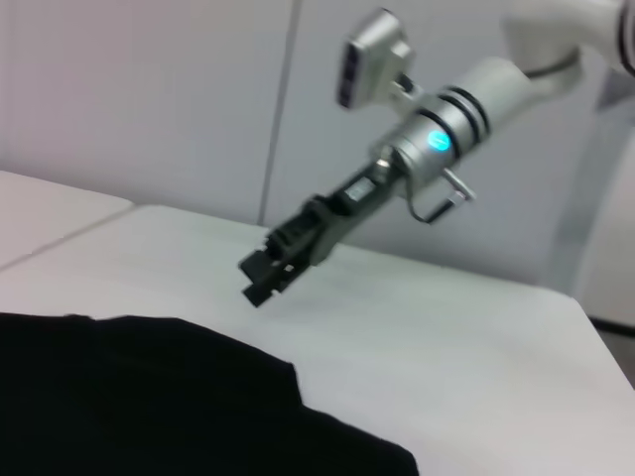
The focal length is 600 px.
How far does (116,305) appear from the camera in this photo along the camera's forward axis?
518 millimetres

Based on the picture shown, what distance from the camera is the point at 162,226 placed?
735mm

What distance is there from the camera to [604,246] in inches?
74.56

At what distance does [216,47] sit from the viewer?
0.756 meters

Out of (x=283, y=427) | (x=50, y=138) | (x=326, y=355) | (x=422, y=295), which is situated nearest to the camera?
(x=283, y=427)

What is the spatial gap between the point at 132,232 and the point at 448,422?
0.428m

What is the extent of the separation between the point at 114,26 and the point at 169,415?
0.570m

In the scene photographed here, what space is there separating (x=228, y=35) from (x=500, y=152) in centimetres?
36.4

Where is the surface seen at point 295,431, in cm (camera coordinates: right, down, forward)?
(-1.0, 11.8, 37.4)

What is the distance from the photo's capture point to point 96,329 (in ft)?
1.474

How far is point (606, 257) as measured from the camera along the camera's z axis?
1906 mm

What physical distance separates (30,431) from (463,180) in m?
0.577

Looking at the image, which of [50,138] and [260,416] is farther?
[50,138]

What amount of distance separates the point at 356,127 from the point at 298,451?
0.493 meters

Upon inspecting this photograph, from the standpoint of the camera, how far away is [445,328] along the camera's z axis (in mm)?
584

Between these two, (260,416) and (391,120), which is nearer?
(260,416)

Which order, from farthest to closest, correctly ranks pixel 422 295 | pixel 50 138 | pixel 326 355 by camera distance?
pixel 50 138
pixel 422 295
pixel 326 355

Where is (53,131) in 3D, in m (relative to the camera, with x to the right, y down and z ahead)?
(-0.348, -0.149, 0.825)

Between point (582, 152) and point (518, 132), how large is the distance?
0.080 metres

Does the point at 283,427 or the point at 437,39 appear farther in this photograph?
the point at 437,39

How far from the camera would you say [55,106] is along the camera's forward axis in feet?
2.667

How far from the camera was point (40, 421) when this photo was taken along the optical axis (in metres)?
0.352

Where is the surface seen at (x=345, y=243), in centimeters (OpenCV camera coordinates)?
(4.7, 0.3, 80.9)
